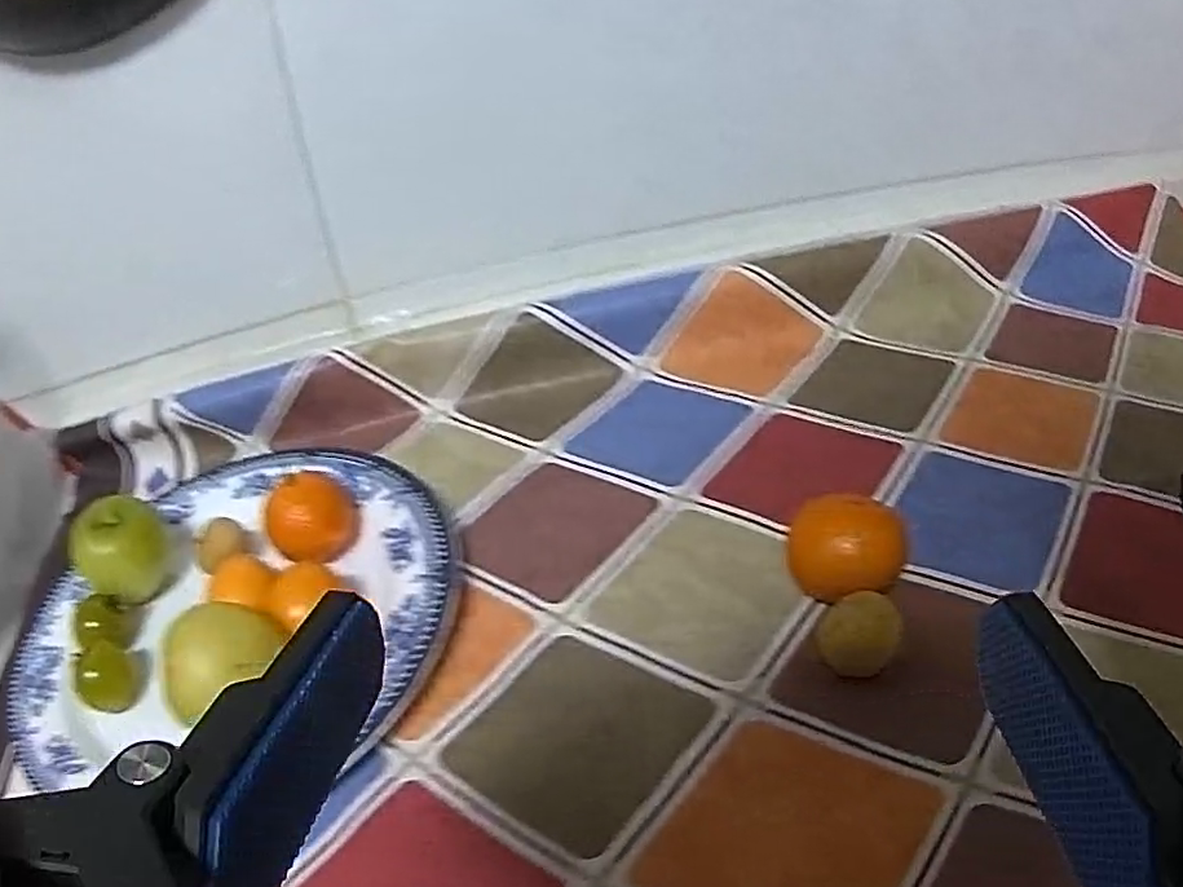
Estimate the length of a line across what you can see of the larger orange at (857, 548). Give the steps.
Real size: about 4.0 cm
Endpoints: (786, 548), (905, 548)
Size in the image = 905 - 786 = 119 px
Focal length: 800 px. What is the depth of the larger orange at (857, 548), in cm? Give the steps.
Distance from the camera = focal length * real size / size in the image = 800 * 4.0 / 119 = 26.9 cm
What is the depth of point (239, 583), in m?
0.264
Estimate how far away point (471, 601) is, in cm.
29.0
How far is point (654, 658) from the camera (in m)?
0.259
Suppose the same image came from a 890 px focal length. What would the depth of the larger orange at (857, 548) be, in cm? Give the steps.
Distance from the camera = focal length * real size / size in the image = 890 * 4.0 / 119 = 29.9 cm
